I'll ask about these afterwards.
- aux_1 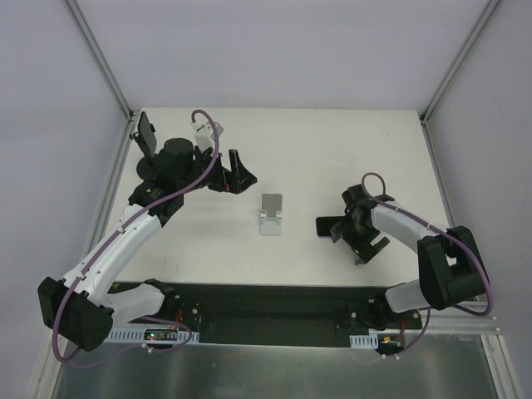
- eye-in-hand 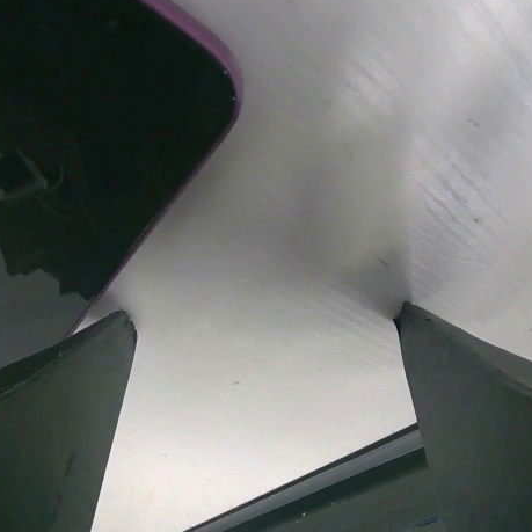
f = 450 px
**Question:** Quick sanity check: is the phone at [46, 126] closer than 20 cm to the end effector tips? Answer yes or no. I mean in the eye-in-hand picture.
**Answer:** Yes.

